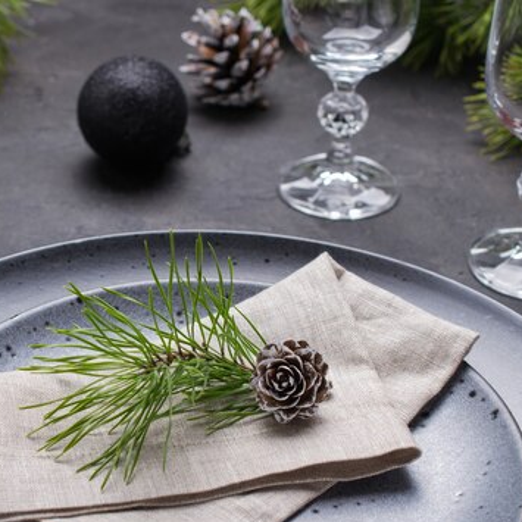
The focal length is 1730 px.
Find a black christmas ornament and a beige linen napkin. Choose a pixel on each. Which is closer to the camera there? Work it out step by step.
Black christmas ornament: at (133, 112), depth ≈ 84.5 cm
Beige linen napkin: at (224, 466), depth ≈ 58.0 cm
Compare the depths: 58.0 < 84.5
Closer: beige linen napkin
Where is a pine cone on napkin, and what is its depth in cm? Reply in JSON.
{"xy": [290, 380], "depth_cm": 59.2}
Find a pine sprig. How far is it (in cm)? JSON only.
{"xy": [153, 363], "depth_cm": 61.1}
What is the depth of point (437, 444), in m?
0.597
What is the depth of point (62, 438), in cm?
58.9
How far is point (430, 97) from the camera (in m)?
0.950
